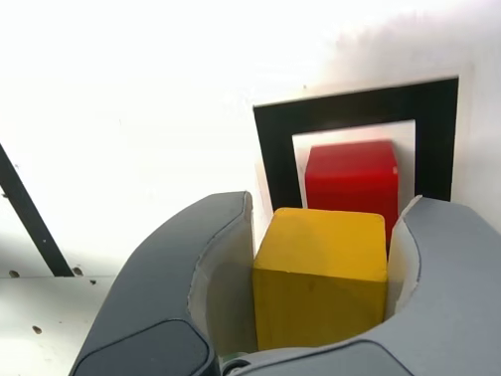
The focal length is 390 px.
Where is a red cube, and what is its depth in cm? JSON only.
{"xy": [350, 176], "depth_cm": 17.0}
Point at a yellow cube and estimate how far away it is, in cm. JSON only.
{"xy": [319, 270], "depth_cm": 11.1}
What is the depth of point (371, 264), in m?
0.111
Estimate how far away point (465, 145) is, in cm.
19.0
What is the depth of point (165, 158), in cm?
23.1
